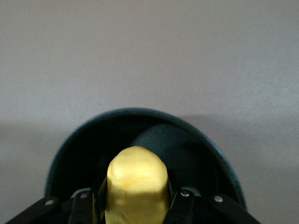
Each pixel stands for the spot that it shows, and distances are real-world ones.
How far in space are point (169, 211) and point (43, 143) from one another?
0.24 m

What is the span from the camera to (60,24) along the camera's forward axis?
0.874ft

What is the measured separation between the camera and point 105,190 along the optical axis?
13.3 cm

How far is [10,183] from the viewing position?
0.900 ft

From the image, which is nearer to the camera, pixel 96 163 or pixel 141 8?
pixel 96 163

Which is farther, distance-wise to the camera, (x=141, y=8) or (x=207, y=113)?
(x=141, y=8)

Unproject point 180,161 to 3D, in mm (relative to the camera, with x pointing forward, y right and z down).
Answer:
(217, 36, 58)

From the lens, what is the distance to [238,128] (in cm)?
20.5

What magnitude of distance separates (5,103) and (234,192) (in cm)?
33.7

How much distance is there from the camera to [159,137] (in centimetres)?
22.2

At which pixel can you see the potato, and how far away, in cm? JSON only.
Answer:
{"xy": [136, 185], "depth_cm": 12.7}

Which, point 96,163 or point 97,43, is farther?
point 97,43

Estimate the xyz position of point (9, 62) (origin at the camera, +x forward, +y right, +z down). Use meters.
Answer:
(0.285, -0.224, -0.080)

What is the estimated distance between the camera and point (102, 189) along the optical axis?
127 millimetres

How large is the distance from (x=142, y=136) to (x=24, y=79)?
0.683 ft

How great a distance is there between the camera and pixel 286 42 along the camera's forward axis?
0.20 metres

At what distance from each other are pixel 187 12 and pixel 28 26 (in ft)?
0.80

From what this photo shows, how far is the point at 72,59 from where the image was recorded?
25.9 centimetres
